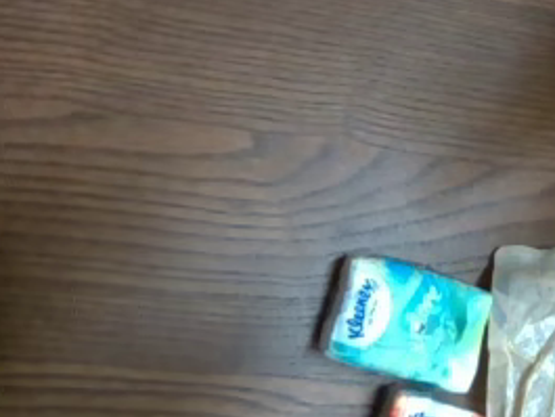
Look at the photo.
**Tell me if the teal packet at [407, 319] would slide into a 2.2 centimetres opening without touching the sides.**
no

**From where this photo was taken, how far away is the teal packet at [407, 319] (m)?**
approximately 0.327 metres

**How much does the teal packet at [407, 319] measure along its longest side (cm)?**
approximately 7.6 centimetres

